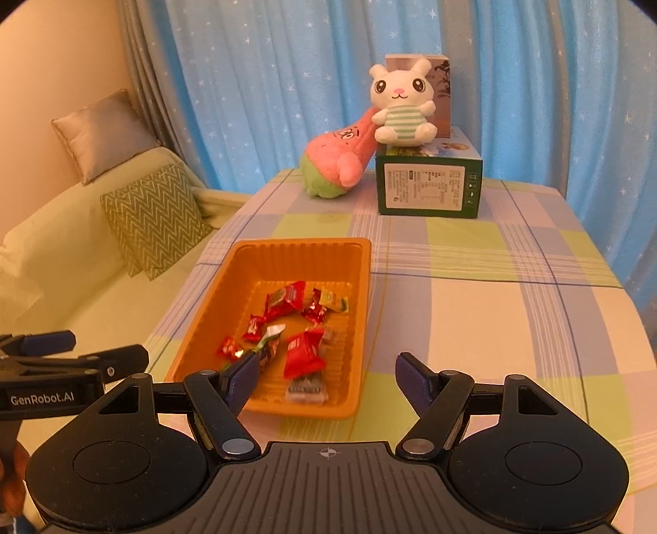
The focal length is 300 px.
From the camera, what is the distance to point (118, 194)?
100.6 cm

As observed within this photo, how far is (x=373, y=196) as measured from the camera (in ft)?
2.183

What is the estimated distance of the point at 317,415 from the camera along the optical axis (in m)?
0.257

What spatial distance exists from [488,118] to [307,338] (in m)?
0.762

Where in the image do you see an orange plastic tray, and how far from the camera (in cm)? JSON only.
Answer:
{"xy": [214, 304], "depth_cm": 39.2}

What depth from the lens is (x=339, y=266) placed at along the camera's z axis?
46.0cm

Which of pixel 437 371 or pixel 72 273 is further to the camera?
pixel 72 273

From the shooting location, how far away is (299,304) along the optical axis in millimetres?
407

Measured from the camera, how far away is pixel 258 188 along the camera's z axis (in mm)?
1330

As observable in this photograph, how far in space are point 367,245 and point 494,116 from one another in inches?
24.45

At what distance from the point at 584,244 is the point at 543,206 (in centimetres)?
15.0

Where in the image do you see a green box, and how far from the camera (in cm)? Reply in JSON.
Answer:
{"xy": [429, 187], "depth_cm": 53.8}

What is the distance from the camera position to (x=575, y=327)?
33.8 cm

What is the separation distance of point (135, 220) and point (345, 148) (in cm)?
89.6

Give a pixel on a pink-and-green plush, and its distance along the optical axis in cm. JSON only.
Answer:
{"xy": [337, 160], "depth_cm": 60.7}

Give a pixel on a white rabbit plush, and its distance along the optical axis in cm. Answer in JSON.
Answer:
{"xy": [400, 107], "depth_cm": 48.8}

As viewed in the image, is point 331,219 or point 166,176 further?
point 166,176

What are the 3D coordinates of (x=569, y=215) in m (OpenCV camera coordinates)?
(0.559, -0.158, 0.537)

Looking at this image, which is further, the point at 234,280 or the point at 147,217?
the point at 147,217

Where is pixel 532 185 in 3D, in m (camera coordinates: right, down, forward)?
(0.547, -0.264, 0.656)

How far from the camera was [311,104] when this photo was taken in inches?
34.45
